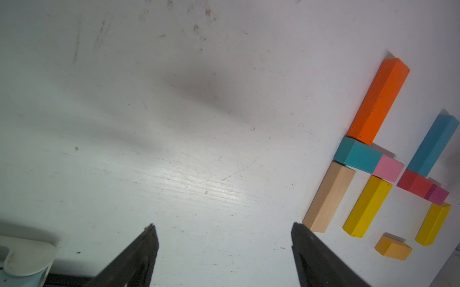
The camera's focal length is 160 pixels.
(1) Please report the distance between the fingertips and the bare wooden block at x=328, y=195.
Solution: About 16.1 centimetres.
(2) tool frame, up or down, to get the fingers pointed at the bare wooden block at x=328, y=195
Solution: Down.
